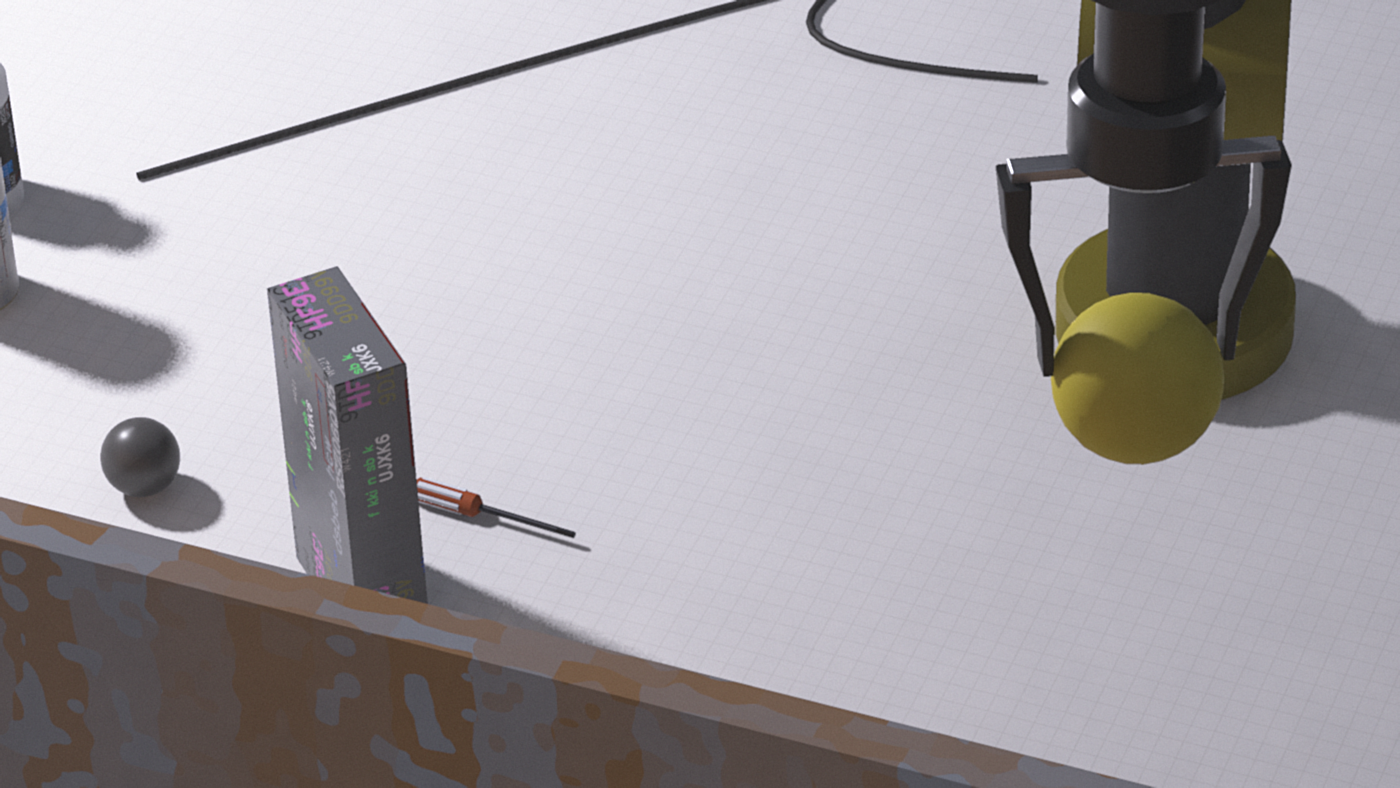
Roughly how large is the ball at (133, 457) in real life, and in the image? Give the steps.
Physical size ≈ 4.2 cm
Opposite edges: (100, 457), (180, 457)
Size in pixels = 180 - 100 = 80 px
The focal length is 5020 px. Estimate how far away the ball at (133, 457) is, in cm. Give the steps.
Depth = focal length × physical size / size in pixels = 5020 × 4.2 / 80 = 263.6 cm
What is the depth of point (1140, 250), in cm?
268.6
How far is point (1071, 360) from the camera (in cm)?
216.0
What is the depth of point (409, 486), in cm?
252.4
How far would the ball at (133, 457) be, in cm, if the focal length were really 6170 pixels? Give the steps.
Depth = focal length × physical size / size in pixels = 6170 × 4.2 / 80 = 323.9 cm
